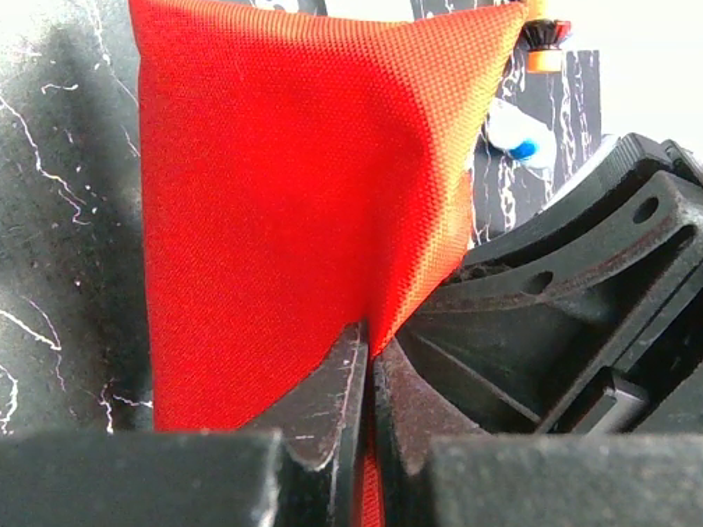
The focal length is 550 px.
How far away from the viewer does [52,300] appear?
212 mm

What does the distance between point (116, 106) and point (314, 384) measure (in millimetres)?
170

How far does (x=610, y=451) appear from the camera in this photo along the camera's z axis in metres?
0.032

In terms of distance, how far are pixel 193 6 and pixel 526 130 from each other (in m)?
0.350

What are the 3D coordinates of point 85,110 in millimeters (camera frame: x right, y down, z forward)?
(-101, -58, 212)

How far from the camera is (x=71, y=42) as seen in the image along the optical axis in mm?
205

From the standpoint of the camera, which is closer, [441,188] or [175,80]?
[441,188]

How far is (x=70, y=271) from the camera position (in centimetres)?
21.6

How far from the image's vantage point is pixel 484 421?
171 mm

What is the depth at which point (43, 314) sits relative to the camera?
0.210 metres

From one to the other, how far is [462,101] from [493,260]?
0.232 ft

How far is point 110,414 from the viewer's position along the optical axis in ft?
0.774

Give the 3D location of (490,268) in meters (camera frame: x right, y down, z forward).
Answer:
(0.044, 0.002, 0.172)

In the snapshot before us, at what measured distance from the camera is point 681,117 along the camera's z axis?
2.196ft

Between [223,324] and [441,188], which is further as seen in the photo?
[223,324]

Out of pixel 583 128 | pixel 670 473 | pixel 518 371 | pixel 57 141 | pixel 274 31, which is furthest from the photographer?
pixel 583 128

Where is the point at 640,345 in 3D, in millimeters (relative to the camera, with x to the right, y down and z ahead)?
(74, 21, 136)

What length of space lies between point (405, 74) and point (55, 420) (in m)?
0.194

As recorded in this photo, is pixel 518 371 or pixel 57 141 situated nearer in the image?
pixel 518 371

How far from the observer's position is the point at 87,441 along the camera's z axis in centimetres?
3.4

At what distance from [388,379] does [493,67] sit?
68 mm

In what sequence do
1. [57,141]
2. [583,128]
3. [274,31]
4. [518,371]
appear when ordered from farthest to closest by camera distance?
1. [583,128]
2. [57,141]
3. [518,371]
4. [274,31]

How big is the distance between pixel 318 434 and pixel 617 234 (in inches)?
3.79
